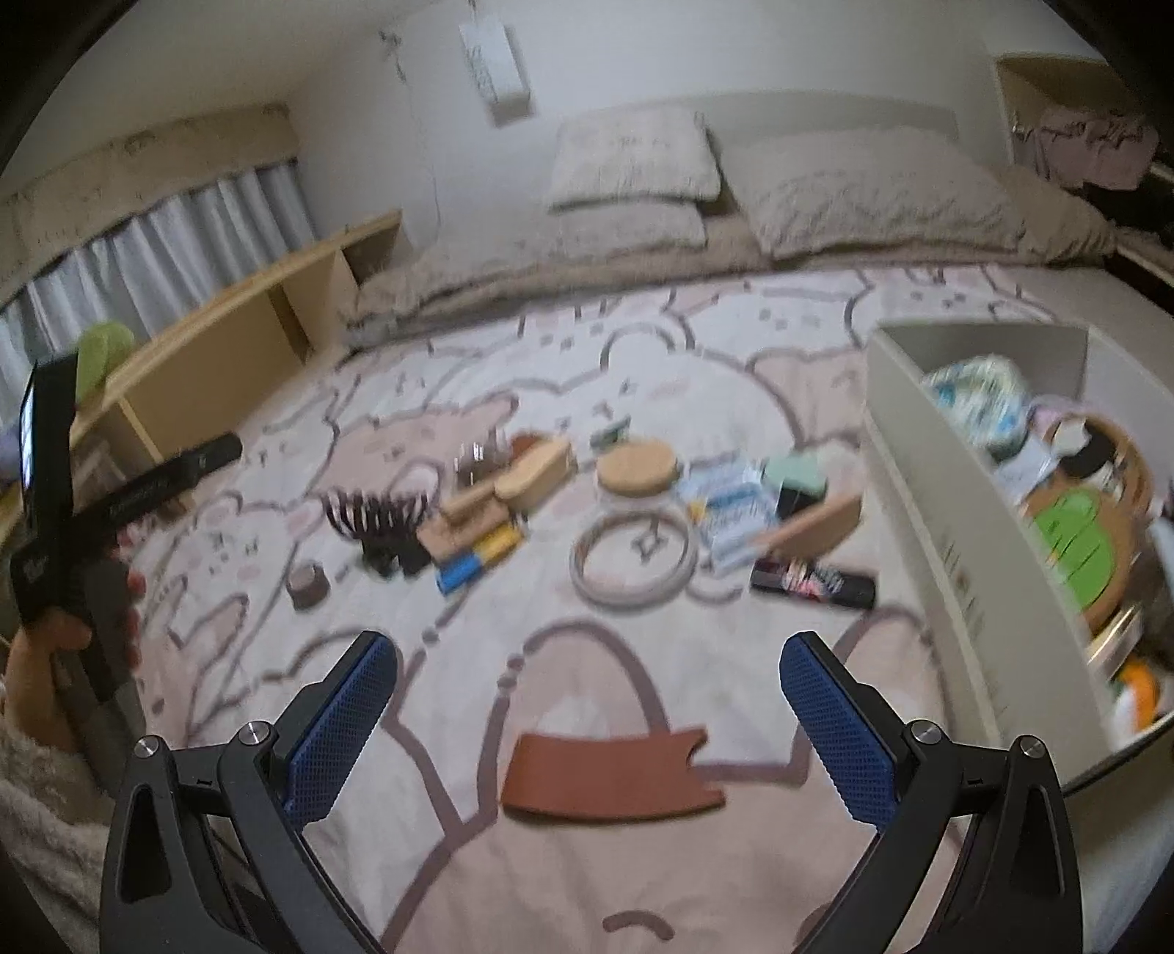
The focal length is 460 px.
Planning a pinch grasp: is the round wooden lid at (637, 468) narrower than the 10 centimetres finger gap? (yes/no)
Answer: Yes.
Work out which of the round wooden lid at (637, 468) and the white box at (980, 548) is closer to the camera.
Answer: white box
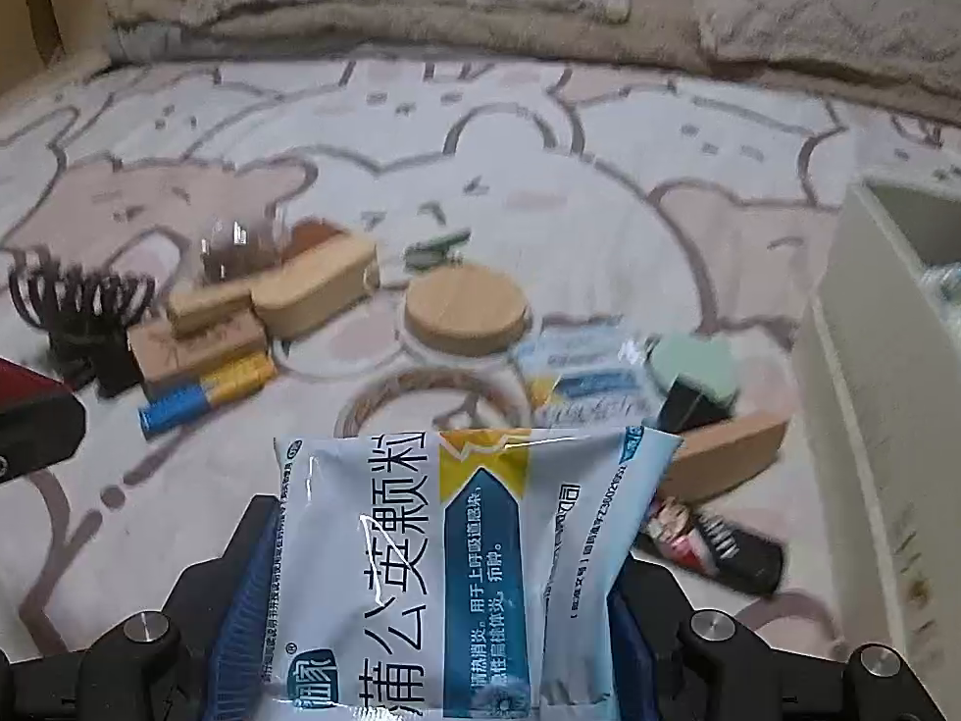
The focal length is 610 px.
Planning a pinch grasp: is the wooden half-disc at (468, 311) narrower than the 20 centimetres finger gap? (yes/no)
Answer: Yes.
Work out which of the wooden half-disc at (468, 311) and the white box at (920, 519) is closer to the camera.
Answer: white box
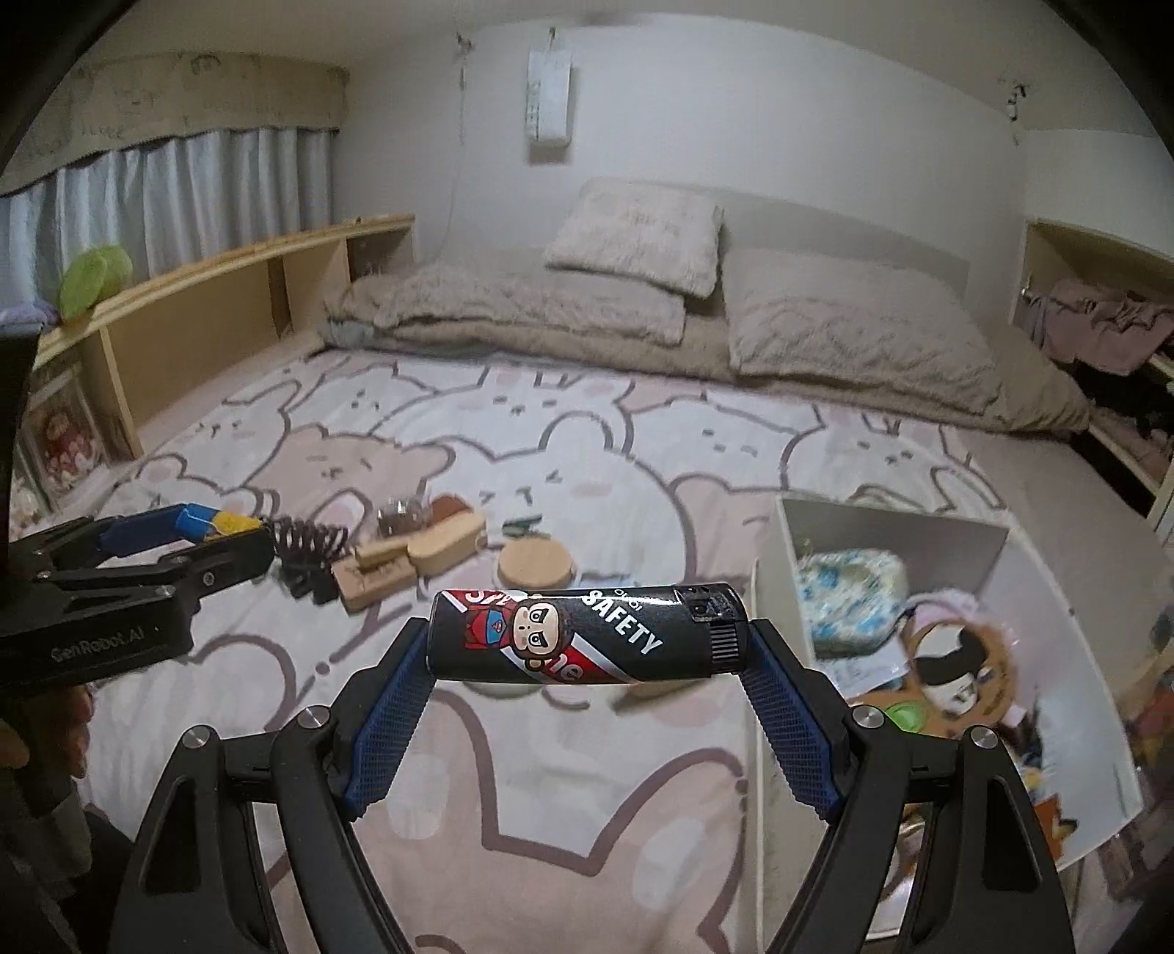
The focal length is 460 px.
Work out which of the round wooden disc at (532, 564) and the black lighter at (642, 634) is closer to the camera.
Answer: black lighter
